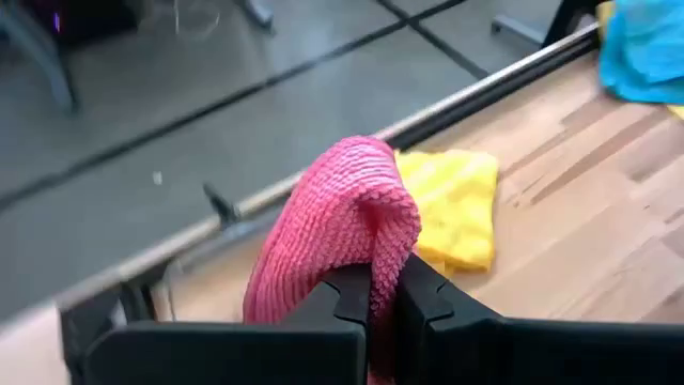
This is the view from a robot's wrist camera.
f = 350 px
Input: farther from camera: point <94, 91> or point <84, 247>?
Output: point <94, 91>
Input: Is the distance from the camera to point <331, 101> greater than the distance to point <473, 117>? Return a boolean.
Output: true
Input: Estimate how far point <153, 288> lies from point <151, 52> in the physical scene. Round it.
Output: 8ft
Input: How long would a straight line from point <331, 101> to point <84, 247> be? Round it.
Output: 4ft
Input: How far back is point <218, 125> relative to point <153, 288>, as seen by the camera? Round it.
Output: 5ft
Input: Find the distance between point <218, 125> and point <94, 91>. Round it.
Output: 3ft
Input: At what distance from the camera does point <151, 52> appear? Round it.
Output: 7ft
